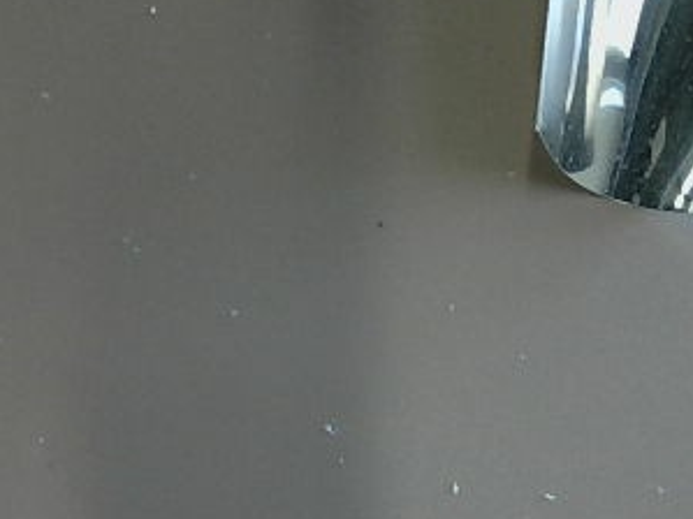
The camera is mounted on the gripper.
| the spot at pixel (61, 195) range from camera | 0.341 metres |
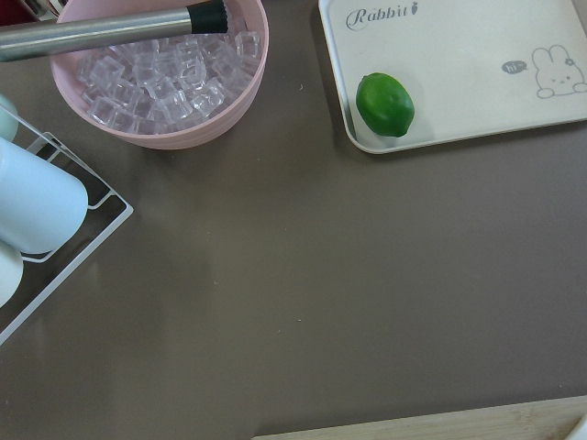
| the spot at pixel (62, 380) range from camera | 0.406 metres |
